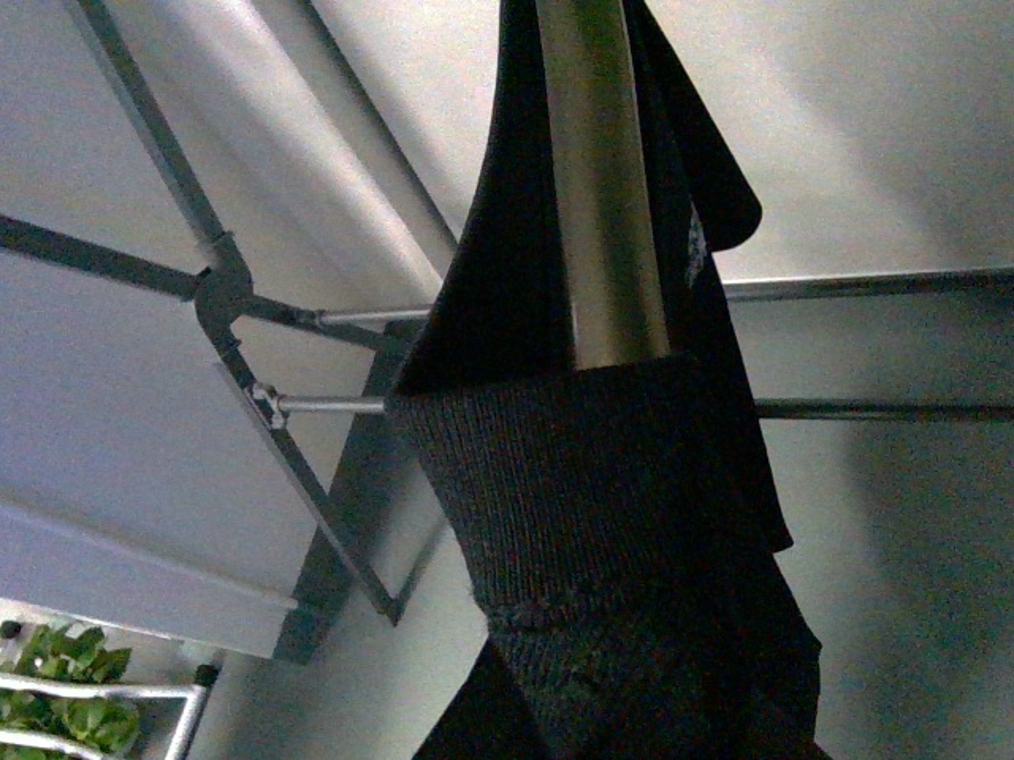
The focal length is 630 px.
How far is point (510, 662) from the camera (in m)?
0.064
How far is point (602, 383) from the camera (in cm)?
7.1
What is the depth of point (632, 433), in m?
0.071
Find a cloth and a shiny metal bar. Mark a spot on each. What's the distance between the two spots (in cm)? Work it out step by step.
Cloth: at (607, 494), depth ~ 6.9 cm
Shiny metal bar: at (631, 325), depth ~ 9.1 cm
Gap in the image plane ~ 2.2 cm
Depth gap = 9.1 - 6.9 = 2.2 cm
Straight-line distance = sqrt(gap in the image plane**2 + depth gap**2) = sqrt(2.2**2 + 2.2**2) = 3.1 cm
